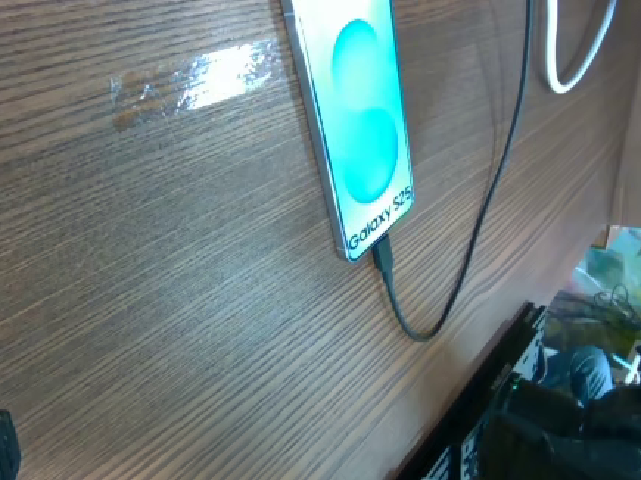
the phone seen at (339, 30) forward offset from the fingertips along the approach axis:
6.9 inches
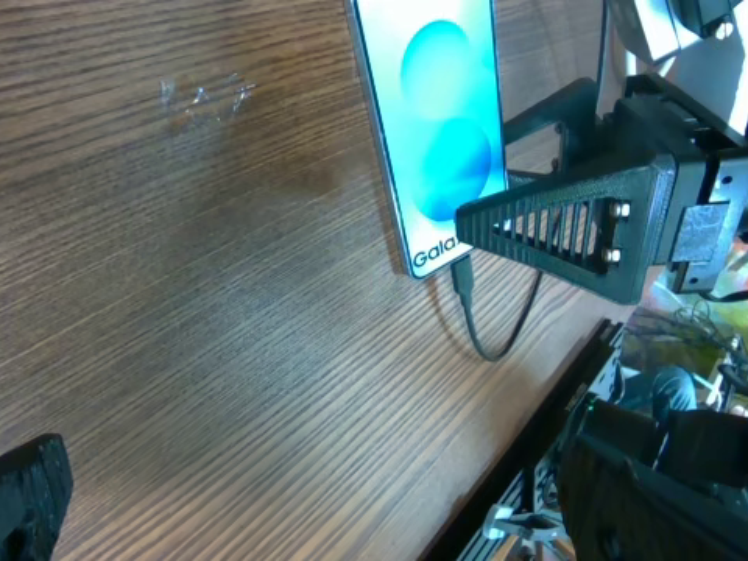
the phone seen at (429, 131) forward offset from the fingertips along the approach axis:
6.6 inches
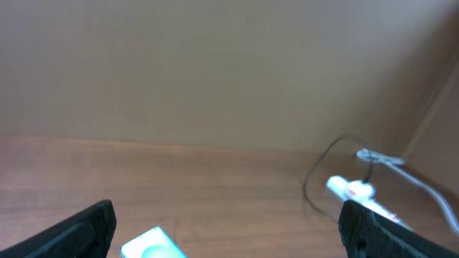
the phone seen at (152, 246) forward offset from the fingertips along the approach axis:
6.6 inches
